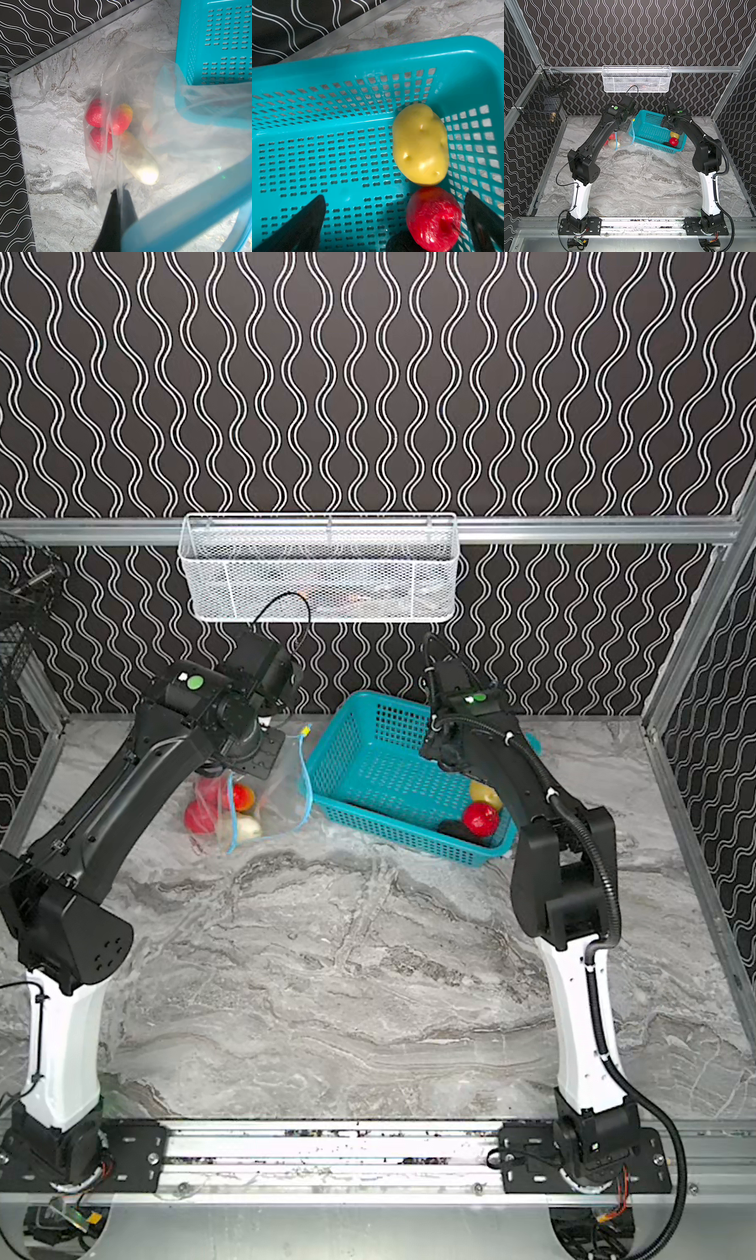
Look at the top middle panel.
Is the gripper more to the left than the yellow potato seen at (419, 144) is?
yes
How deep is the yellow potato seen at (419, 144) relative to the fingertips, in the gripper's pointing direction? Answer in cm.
roughly 6.1 cm
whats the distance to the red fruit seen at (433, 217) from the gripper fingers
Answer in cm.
roughly 7.8 cm
